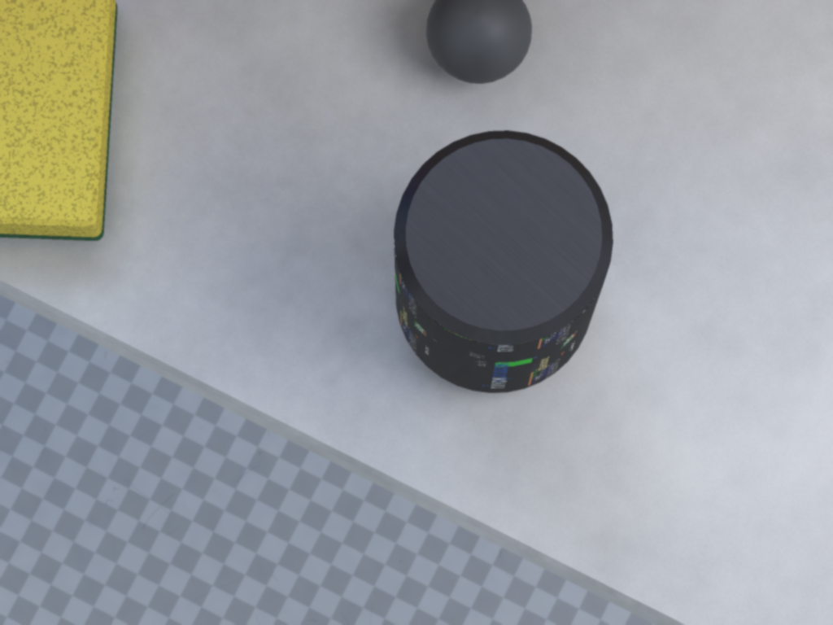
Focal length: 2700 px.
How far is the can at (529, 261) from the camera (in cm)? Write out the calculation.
Real span: about 7.2 cm
Edge pixels: (394, 261), (610, 261)
Apparent span = 610 - 394 = 216 px
Distance = focal length * real span / apparent span = 2700 * 7.2 / 216 = 90.0 cm
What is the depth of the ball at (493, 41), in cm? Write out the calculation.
Real span: about 3.8 cm
Edge pixels: (427, 41), (530, 41)
Apparent span = 530 - 427 = 103 px
Distance = focal length * real span / apparent span = 2700 * 3.8 / 103 = 99.6 cm
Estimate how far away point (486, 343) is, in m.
0.90
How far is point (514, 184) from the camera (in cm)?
90.9
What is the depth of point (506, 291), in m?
0.90
